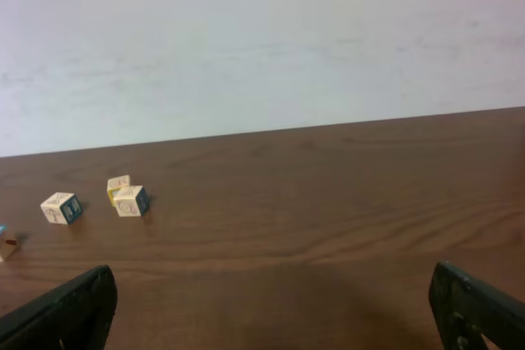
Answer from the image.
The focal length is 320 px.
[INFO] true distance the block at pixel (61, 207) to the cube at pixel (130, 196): 3.5 inches
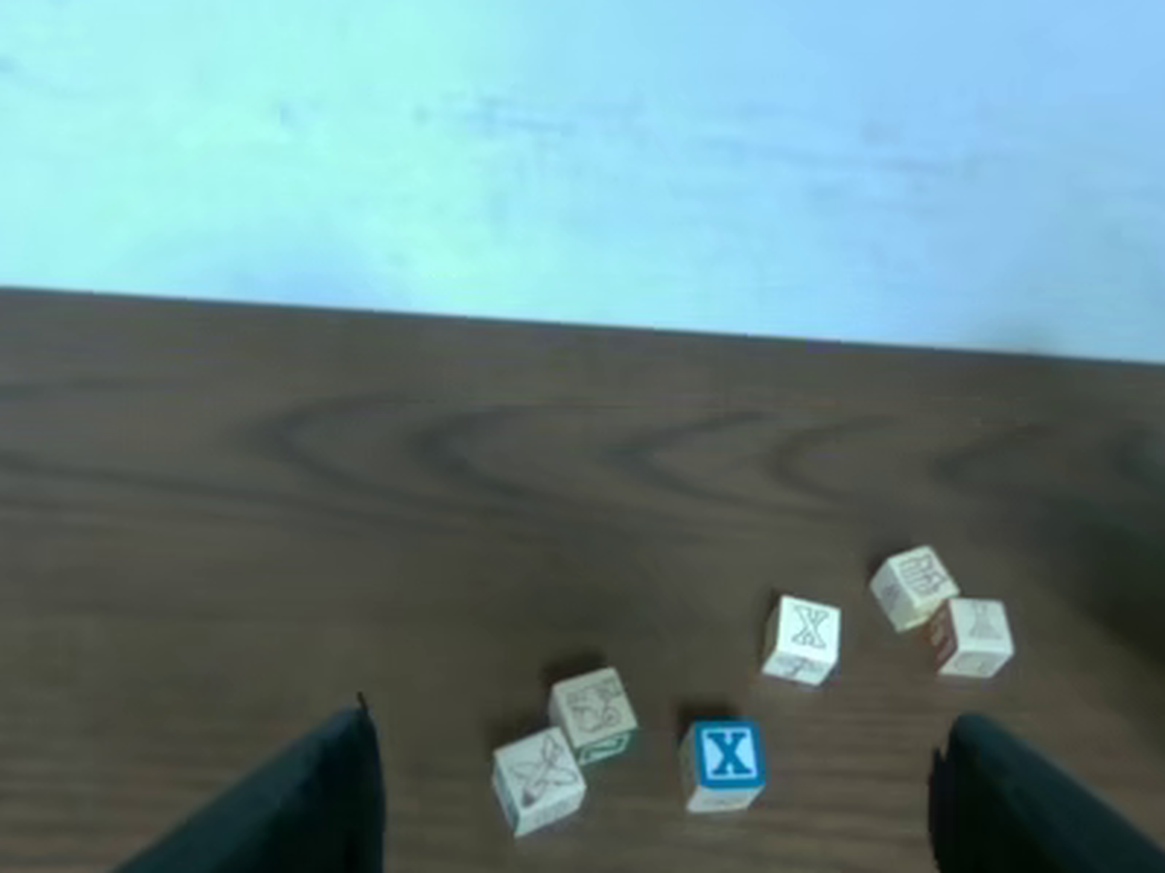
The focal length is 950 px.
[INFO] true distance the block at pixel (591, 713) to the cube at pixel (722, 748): 2.4 inches
